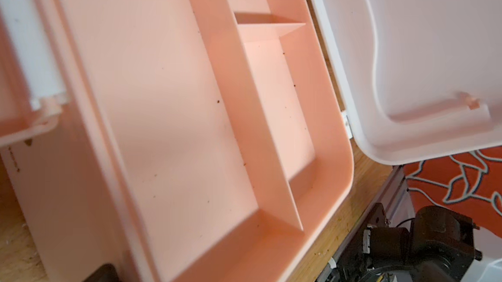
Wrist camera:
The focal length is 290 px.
Distance from the claw tips to the peach tray at (143, 64) is estimated at nine centimetres.
